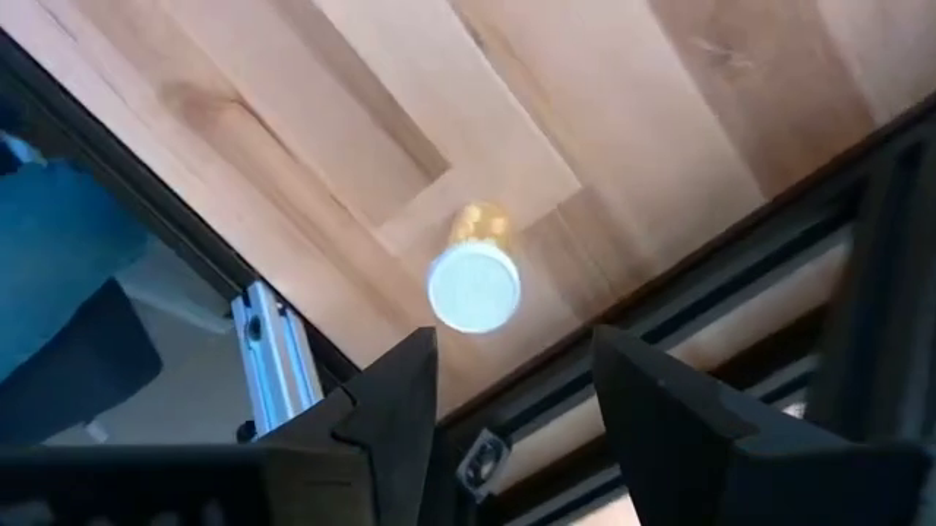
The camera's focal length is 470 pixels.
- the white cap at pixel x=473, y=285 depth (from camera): 0.14 metres
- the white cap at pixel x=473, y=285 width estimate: 0.03 metres
